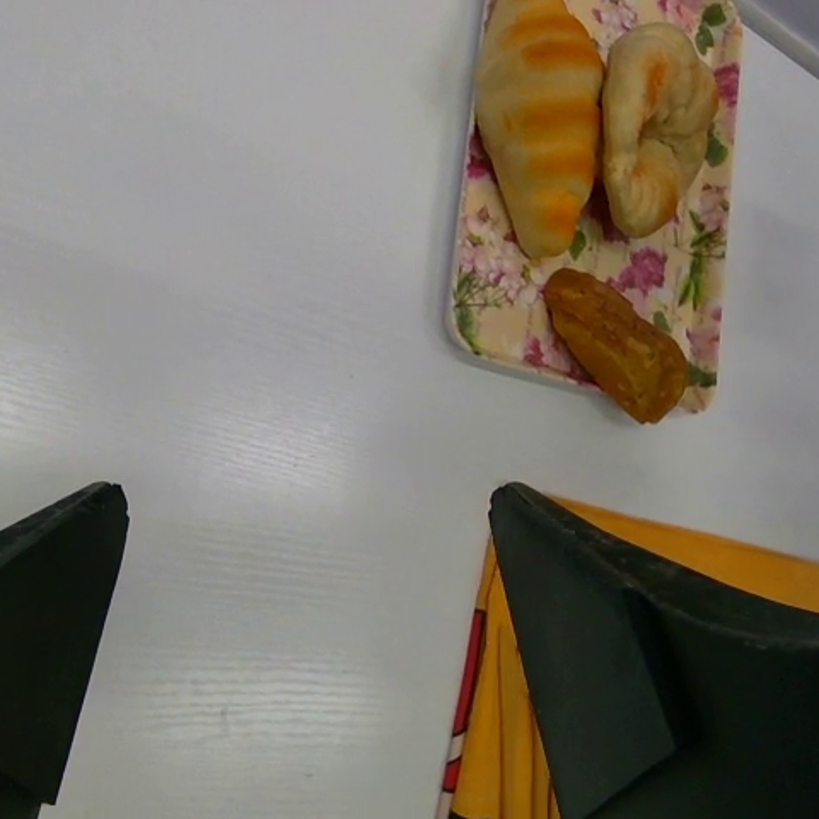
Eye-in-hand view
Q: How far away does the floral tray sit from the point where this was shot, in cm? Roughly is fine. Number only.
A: 43
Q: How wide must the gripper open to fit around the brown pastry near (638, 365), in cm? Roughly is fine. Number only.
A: 4
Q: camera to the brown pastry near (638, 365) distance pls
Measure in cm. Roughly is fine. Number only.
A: 37
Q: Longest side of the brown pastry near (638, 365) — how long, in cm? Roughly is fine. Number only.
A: 10
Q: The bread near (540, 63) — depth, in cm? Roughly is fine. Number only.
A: 33
